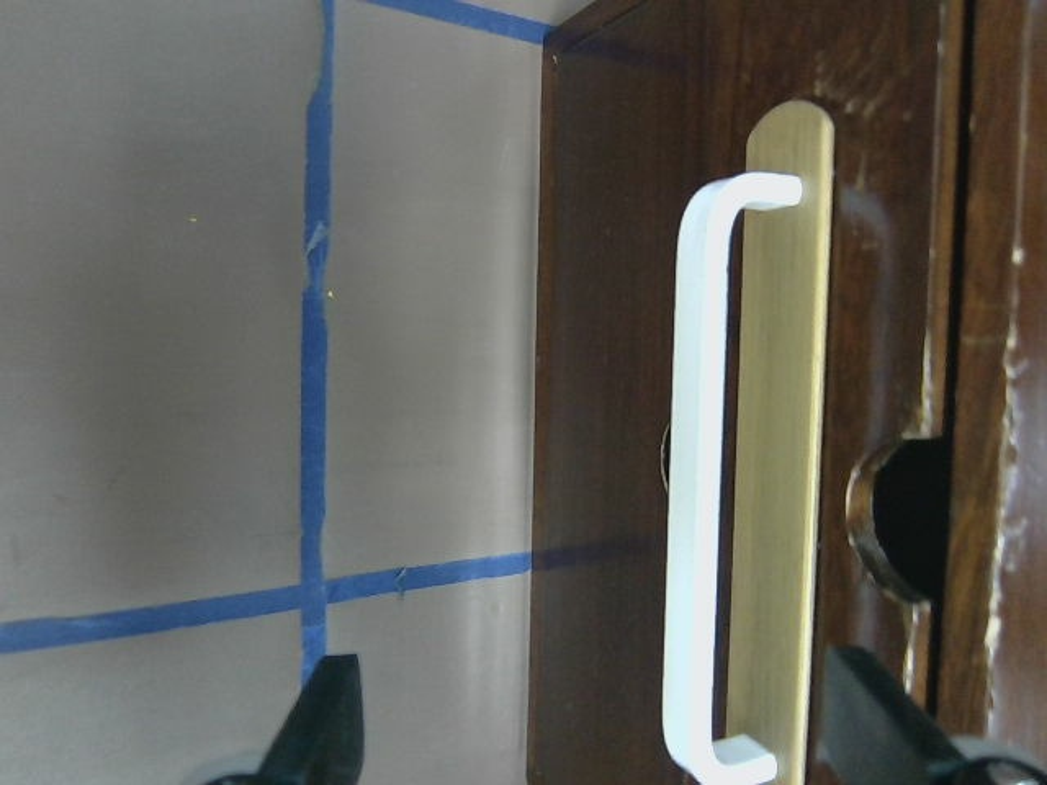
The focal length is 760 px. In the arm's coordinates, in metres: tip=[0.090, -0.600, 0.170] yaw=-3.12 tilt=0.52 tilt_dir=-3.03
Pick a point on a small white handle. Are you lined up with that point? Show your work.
Small white handle: at (728, 761)
Spot straight below the gripper: (347, 513)
Error right in the image ≈ 0.060 m
Error up in the image ≈ -0.048 m
Image right, in the arm's axes = (cos(yaw), sin(yaw)) = (cos(-3.12), sin(-3.12)) = (-1.000, -0.022)
Image up, in the arm's axes = (-sin(yaw), cos(yaw)) = (0.022, -1.000)
Move = error right × image right + error up × image up = 0.060 × (-1.000, -0.022) + (-0.048) × (0.022, -1.000) = (-0.061, 0.047) m
Target = tip + move = (0.090, -0.600) + (-0.061, 0.047) = (0.029, -0.553) m
Distance to move = √((-0.061)² + 0.047²) = 0.077 m
Lined up (within 0.02 m)? 0.077 ≥ 0.02, so no
